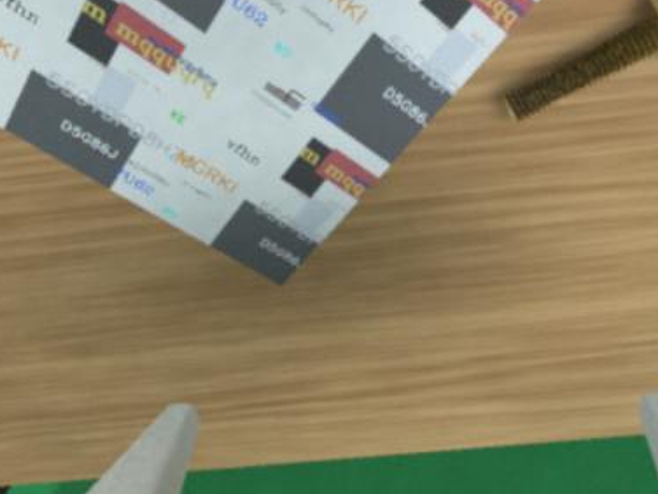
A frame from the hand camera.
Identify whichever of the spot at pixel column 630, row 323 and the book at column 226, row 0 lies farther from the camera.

the spot at pixel column 630, row 323

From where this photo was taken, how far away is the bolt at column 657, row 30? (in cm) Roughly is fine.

18 cm

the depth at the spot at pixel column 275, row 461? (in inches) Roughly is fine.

14 in

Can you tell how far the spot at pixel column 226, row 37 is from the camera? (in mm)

182 mm

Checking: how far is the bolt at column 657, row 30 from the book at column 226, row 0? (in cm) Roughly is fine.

13 cm

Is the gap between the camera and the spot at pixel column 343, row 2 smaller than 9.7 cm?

nope

